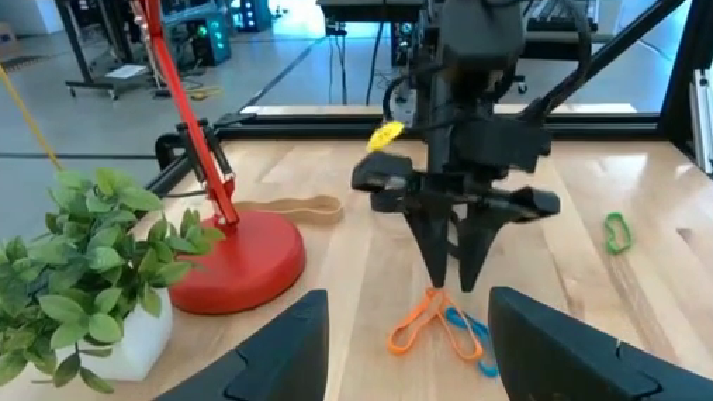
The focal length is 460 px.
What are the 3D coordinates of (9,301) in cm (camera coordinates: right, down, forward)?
(-20.9, 6.1, 27.2)

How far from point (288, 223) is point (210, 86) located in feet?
13.488

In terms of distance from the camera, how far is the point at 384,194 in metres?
0.377

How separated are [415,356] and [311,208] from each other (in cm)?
26.6

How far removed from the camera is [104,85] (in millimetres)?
4351

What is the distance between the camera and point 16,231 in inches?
90.22

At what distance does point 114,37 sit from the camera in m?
4.721

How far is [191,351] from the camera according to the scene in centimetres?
38.4

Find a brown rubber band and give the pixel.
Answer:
(293, 210)

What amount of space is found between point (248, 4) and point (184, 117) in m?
5.973

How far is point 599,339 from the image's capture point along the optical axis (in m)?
0.074

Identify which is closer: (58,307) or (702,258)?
(58,307)

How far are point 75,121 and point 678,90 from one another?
162.14 inches

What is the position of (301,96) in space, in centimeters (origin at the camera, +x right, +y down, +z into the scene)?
(-44.6, -84.4, 376.9)

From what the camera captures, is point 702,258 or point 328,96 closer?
point 702,258

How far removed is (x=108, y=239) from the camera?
0.972 feet

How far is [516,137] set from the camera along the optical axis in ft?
1.107

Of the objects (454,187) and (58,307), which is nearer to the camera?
(58,307)
